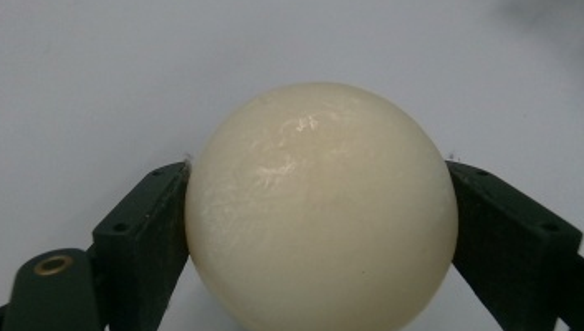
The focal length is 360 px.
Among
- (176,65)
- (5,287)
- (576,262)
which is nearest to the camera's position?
(576,262)

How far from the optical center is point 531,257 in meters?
0.069

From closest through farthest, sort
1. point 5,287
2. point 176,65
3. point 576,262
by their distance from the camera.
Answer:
point 576,262 < point 5,287 < point 176,65

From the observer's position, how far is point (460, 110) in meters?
0.183

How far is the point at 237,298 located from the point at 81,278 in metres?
0.030

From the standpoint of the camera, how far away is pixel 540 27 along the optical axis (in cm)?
20.9

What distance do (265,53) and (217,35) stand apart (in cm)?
3.0

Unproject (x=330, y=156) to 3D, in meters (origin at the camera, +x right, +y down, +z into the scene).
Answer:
(0.008, -0.002, 0.077)

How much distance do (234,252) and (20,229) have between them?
5.07 inches

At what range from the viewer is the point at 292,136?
3.10 inches

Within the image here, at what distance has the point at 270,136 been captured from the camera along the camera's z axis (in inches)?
3.14

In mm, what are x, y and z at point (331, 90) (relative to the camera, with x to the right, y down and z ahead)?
(9, -18, 86)

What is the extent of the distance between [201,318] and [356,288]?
0.088 m

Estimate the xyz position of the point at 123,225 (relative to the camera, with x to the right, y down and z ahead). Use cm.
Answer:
(-3.2, 1.1, 6.7)

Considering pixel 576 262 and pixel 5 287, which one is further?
pixel 5 287

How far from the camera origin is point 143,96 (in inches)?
7.08

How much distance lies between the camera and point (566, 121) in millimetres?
183

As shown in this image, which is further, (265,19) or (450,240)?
(265,19)

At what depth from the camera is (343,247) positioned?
74 millimetres

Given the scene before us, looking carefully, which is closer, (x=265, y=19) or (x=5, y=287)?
(x=5, y=287)

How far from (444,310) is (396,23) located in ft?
0.495

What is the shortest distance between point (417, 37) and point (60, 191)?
199 millimetres

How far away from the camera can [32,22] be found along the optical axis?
0.198 meters
